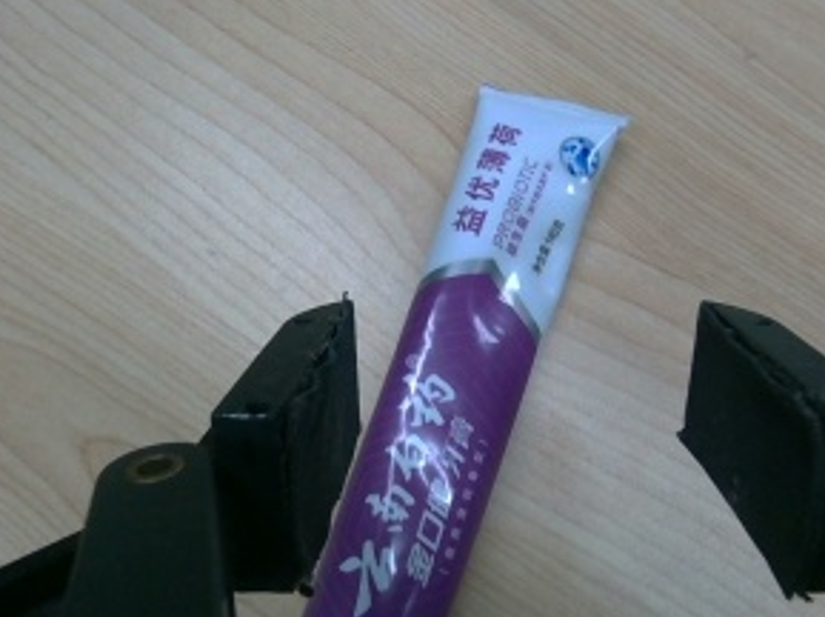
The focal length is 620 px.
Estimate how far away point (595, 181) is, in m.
0.177
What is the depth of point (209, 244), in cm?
17.7
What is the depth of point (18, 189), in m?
0.179
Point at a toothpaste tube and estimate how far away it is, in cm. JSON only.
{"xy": [538, 147], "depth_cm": 17.3}
